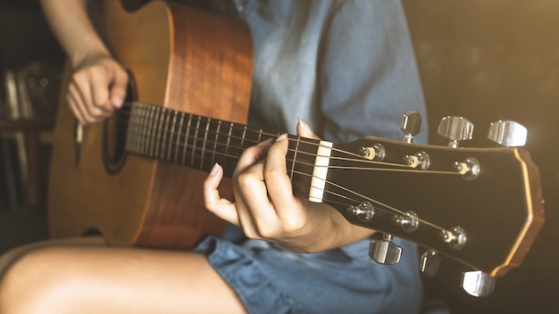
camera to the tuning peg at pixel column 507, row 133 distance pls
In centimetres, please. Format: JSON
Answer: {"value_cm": 54.3}
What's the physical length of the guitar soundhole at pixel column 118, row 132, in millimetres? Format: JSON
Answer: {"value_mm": 99}
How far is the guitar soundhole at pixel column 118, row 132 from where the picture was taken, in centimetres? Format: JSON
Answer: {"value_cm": 91.5}
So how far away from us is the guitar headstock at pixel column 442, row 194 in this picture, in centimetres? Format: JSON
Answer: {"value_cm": 56.6}
